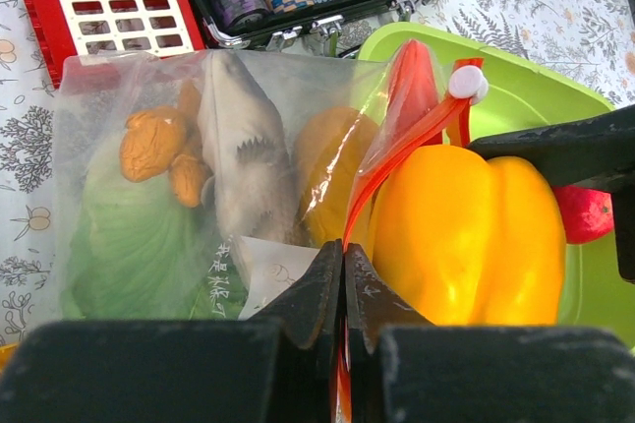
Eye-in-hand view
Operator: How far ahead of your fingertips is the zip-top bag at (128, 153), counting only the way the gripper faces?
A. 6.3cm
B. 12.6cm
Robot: A
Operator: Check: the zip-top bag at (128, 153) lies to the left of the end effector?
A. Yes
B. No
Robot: A
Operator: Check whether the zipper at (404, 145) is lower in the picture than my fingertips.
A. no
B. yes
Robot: A
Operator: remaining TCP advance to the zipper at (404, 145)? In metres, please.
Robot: 0.030m
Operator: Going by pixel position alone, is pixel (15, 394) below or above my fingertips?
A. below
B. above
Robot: A
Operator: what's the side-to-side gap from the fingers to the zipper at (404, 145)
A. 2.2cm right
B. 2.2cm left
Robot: A
